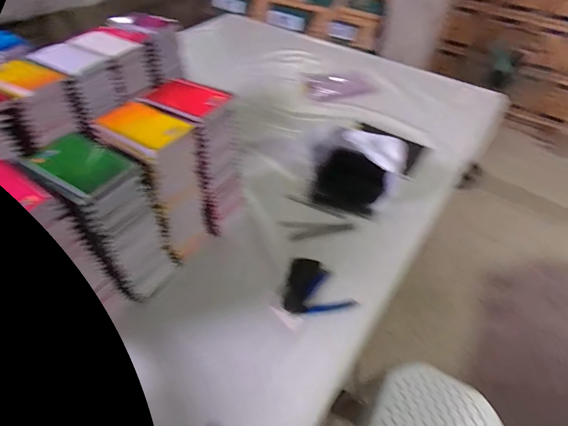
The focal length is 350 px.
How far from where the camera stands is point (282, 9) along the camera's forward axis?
177.4cm

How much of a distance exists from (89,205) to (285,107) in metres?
0.702

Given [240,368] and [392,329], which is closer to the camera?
[240,368]

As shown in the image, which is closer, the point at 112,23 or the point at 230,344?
the point at 230,344

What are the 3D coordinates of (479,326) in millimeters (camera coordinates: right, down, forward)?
(781, 451, 1396)

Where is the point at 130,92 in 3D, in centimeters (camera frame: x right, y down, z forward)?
(-31.1, -24.3, 71.0)

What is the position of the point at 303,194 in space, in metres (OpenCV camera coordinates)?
(0.046, -0.044, 0.809)

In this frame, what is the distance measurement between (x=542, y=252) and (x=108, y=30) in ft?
7.995

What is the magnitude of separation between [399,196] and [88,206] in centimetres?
61.6

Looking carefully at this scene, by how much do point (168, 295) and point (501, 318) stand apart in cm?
137.8

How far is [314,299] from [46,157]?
1.518ft

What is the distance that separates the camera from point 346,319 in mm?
603

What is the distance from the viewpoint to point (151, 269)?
584mm

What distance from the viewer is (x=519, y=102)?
7.302ft

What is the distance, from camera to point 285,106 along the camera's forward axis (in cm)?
101.6

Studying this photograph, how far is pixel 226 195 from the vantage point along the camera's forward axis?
67.5 centimetres

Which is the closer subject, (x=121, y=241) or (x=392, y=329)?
(x=121, y=241)

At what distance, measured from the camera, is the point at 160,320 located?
1.994ft

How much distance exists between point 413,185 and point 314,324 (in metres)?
0.399

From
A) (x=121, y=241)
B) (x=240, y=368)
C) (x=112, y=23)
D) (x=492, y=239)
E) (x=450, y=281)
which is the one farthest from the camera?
(x=492, y=239)

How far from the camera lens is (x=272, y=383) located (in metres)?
0.560

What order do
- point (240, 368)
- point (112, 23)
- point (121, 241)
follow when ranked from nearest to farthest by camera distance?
point (121, 241) < point (240, 368) < point (112, 23)

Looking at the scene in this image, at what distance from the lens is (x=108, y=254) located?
487 mm
